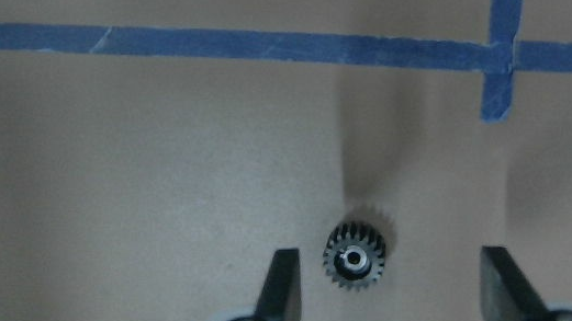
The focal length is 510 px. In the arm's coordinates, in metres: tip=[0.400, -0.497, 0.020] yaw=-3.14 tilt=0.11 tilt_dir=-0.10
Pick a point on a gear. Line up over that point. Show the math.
Gear: pixel (355, 250)
Going straight down, the gripper lands at: (391, 245)
Offset right in the image ≈ -0.013 m
Offset up in the image ≈ 0.000 m
Image right, in the arm's axes = (cos(yaw), sin(yaw)) = (cos(-3.14), sin(-3.14)) = (-1.000, -0.002)
Image up, in the arm's axes = (-sin(yaw), cos(yaw)) = (0.002, -1.000)
Move = offset right × image right + offset up × image up = -0.013 × (-1.000, -0.002) + 0.000 × (0.002, -1.000) = (0.013, 0.000) m
Target = tip + move = (0.400, -0.497) + (0.013, 0.000) = (0.413, -0.497) m
Length of the move = √(0.013² + 0.000²) = 0.013 m
Lined up to begin with (within 0.02 m)? 0.013 < 0.02, so yes
